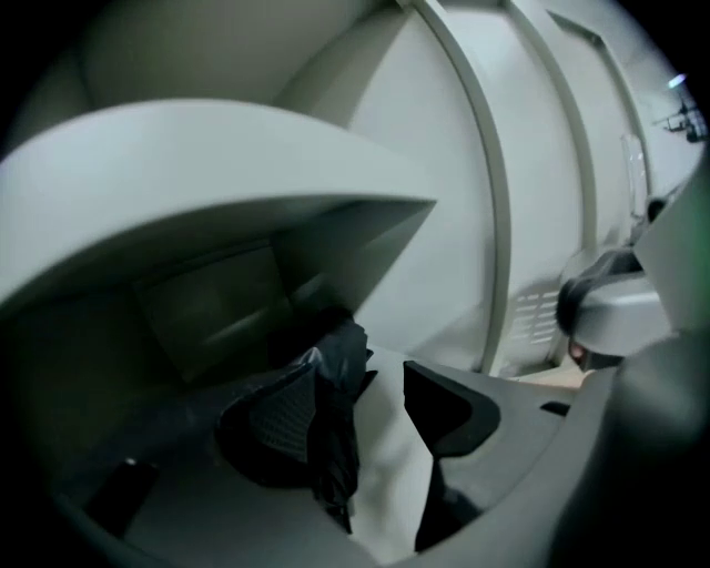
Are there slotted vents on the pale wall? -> Yes, there is a group of slots low on the wall.
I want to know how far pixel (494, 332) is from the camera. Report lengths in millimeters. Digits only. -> 129
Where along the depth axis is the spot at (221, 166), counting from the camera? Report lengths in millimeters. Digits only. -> 22
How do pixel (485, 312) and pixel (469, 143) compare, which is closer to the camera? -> pixel (469, 143)
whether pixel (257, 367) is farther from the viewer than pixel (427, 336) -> Yep
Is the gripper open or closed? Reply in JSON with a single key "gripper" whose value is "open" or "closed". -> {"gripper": "open"}
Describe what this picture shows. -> A wide-angle view from a gripper with black finger pads shows a dark, crumpled-looking item near the pads, with a pale ribbed wall and a curved white panel behind it.
